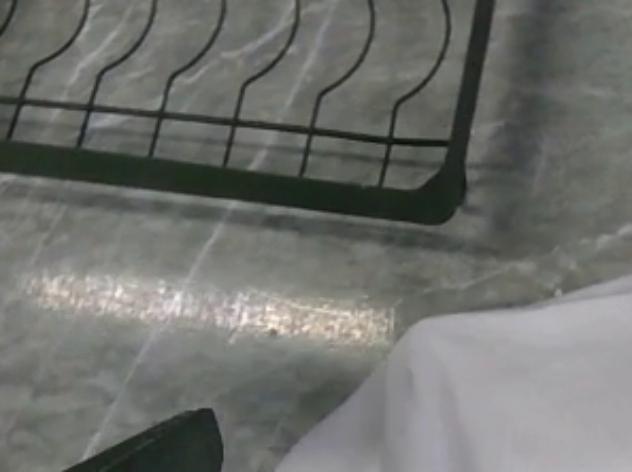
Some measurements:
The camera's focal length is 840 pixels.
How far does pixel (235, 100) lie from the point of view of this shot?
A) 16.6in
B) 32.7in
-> A
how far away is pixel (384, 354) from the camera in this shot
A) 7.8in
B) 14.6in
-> B
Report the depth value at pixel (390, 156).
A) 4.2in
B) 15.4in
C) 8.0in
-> B
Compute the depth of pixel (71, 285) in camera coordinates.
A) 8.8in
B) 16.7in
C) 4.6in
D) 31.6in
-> B
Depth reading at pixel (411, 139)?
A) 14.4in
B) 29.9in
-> A
